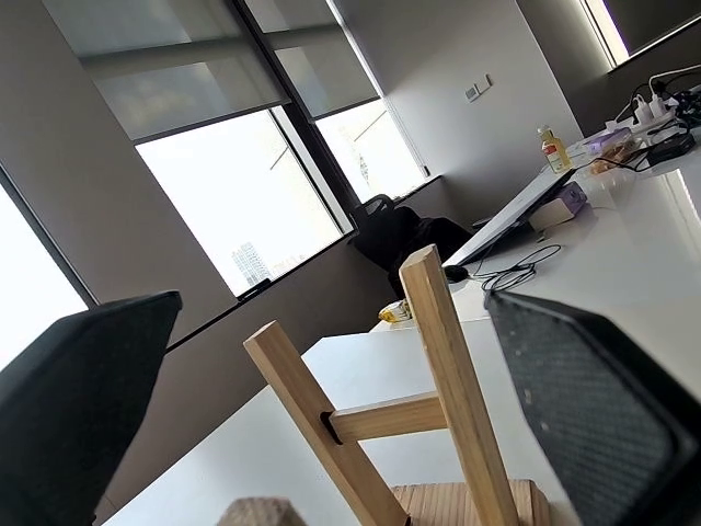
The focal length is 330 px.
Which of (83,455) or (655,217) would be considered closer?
(83,455)

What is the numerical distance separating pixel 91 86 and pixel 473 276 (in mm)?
1756

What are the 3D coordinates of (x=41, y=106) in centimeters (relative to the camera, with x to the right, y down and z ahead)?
(-121.2, -71.2, 132.7)

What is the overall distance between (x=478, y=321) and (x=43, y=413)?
622 mm

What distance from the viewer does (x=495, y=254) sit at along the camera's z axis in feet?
2.842

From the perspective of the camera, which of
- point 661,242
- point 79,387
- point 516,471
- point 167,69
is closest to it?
point 79,387

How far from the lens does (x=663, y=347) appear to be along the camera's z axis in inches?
13.27

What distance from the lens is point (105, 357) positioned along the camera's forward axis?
6.5cm

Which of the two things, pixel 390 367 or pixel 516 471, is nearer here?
pixel 516 471

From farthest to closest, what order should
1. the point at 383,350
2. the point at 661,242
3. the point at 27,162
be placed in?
the point at 27,162 → the point at 383,350 → the point at 661,242

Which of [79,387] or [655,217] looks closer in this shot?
[79,387]

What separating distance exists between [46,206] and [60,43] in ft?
2.478

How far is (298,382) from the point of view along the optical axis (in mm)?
268

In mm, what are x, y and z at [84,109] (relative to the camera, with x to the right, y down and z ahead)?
(-1084, -737, 1408)

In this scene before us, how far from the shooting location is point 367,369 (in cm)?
67.4

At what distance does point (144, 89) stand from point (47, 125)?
50.6 cm

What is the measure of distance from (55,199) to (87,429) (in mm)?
1673

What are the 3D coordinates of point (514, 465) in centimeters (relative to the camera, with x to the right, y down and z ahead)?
(16.4, 17.3, 31.4)

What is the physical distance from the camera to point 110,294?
1.339 m

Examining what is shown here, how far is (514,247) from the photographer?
84.6 centimetres

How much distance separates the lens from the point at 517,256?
77.3 centimetres

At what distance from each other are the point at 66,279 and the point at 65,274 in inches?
0.91

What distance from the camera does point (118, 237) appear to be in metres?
1.388
